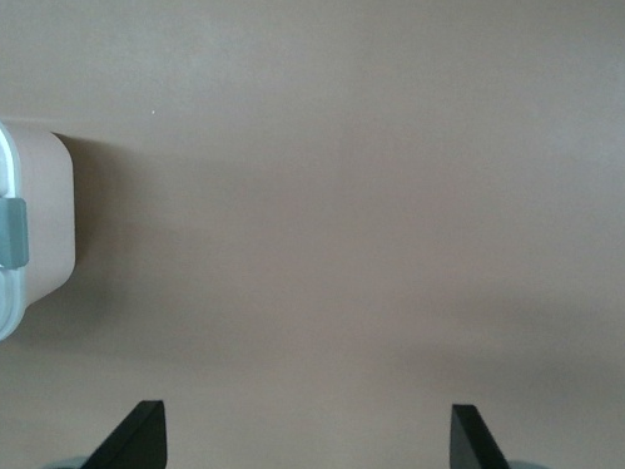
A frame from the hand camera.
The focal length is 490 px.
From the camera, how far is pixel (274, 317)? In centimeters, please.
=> Approx. 60.2 centimeters.
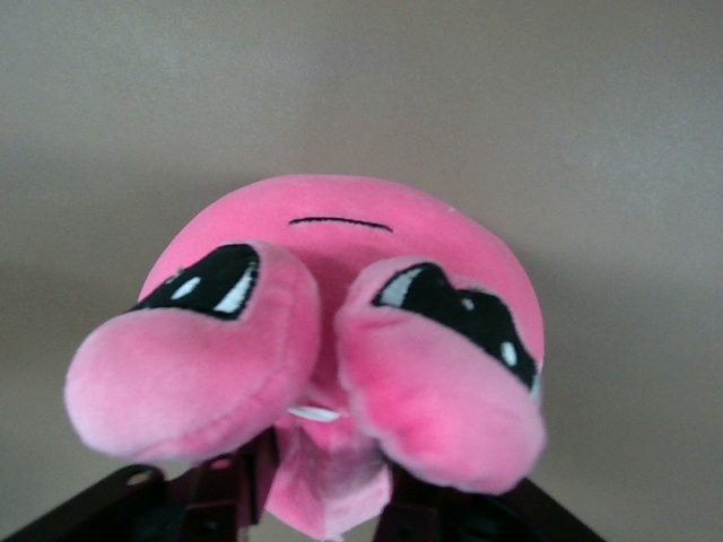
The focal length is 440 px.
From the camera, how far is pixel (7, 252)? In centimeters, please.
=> Approx. 26.6 centimeters.
